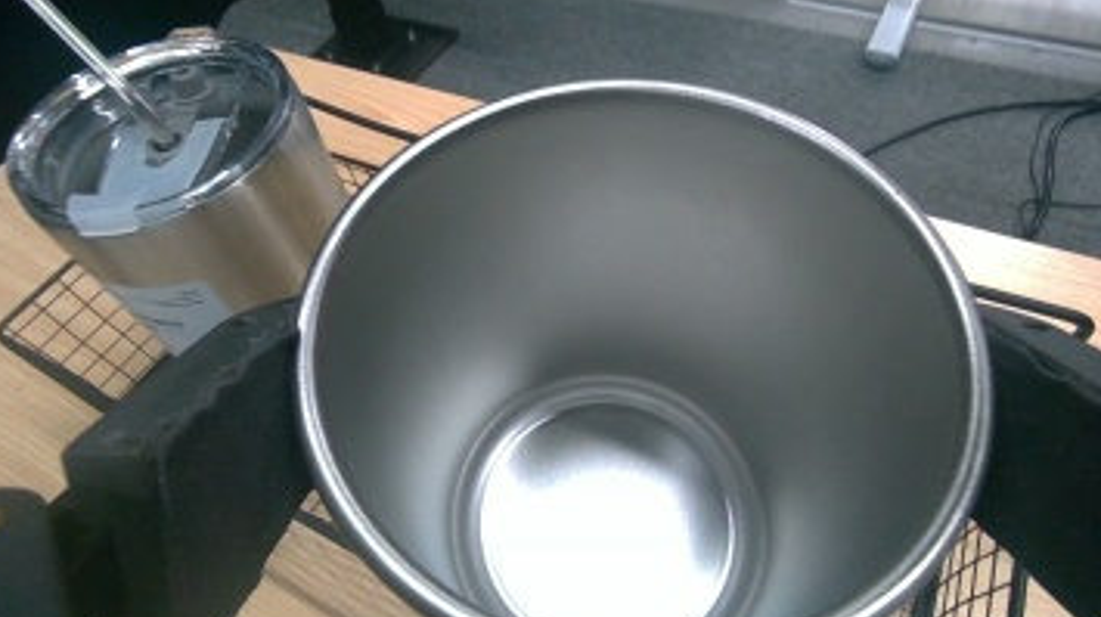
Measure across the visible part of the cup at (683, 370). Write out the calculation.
Real size ≈ 8.1 cm
Opposite edges: (296, 370), (990, 370)
Size in pixels = 990 - 296 = 694 px
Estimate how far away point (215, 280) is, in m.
0.21
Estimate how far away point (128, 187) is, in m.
0.19
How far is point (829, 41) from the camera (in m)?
1.51
